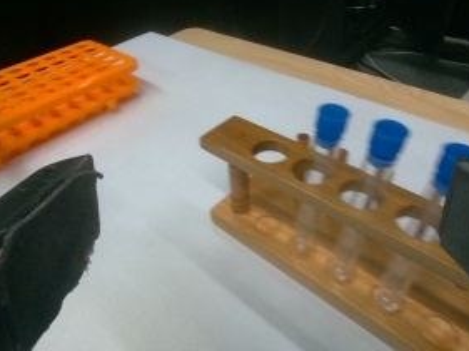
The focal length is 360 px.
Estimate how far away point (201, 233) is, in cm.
28.4
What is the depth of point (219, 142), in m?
0.232
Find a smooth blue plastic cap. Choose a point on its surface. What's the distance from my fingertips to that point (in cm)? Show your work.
Where the fingertips would meet: pixel (260, 171), depth ≈ 11.2 cm
Smooth blue plastic cap: pixel (334, 114), depth ≈ 17.8 cm
Forward = object depth − fingertip depth = 17.8 − 11.2 = 6.6 cm
Right of the fingertips ≈ 4.2 cm
Down from the fingertips ≈ -2.4 cm
Total distance = √(forward² + right² + down²) = √(6.6² + 4.2² + (-2.4)²) = 8.2 cm
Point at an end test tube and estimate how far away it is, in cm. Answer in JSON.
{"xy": [403, 269], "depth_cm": 19.0}
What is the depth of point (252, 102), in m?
0.430
